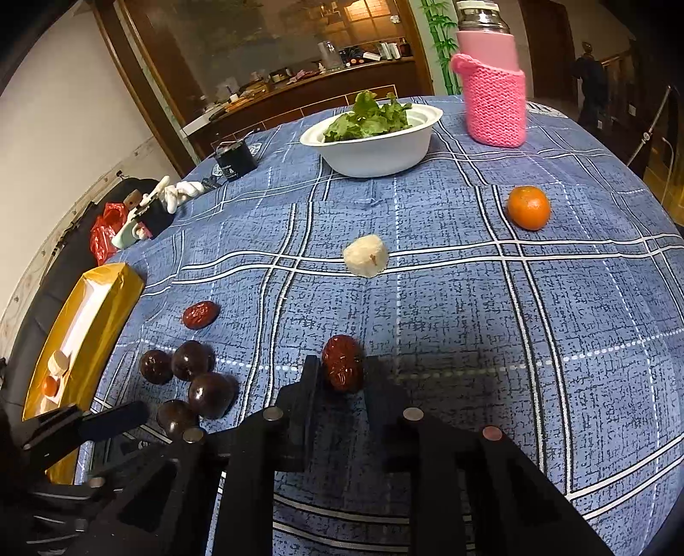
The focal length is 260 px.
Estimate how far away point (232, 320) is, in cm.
17.9
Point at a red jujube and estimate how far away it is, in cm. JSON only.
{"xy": [342, 364], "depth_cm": 11.7}
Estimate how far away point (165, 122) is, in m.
1.109
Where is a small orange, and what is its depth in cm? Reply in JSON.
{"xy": [529, 208], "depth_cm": 13.5}
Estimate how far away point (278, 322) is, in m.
0.163
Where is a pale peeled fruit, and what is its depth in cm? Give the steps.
Pixel: (367, 255)
Edges: (349, 270), (384, 243)
Size in pixels = √((384 - 349)² + (270 - 243)²) = 44 px
Real size ≈ 2.8 cm
Distance from the camera = focal length · real size / size in pixels = 260 · 2.8 / 44 = 16.5 cm
